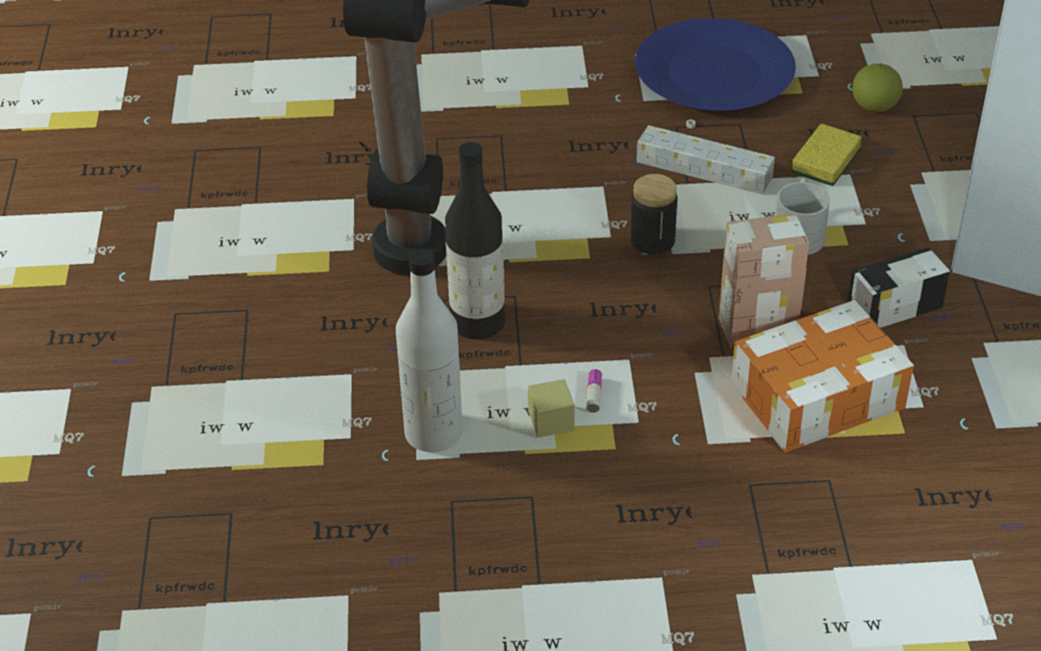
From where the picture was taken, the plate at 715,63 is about 2.91 m away.
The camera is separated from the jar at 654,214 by 2.51 m.
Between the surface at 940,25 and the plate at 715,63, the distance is 0.40 m.
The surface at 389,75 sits 2.30 m from the camera.
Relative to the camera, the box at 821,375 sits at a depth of 2.27 m.
